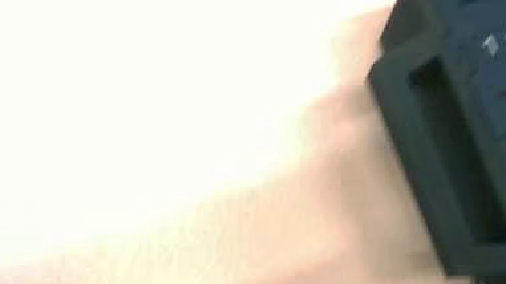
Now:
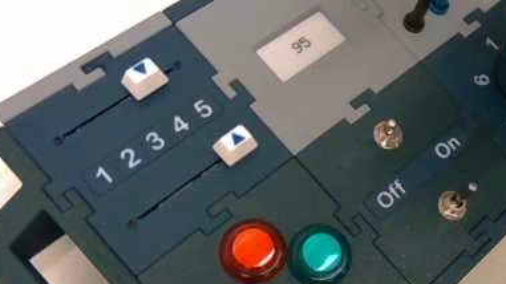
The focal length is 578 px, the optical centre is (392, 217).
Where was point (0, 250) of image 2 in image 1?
[401, 75]
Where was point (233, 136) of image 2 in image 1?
out of view
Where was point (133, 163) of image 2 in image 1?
out of view
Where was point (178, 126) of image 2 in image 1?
out of view
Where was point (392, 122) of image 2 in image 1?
out of view
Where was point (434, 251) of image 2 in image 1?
out of view
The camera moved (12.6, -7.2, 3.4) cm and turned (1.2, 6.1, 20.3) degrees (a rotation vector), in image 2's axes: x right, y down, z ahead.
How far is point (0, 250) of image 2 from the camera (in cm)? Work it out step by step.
Same point in image 1: (401, 75)
Lens distortion: too large to triangulate
Depth by eye ≈ 25.8 cm
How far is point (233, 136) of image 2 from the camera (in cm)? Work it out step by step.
Same point in image 1: out of view, so can't triangulate
Depth by eye ≈ 28.7 cm
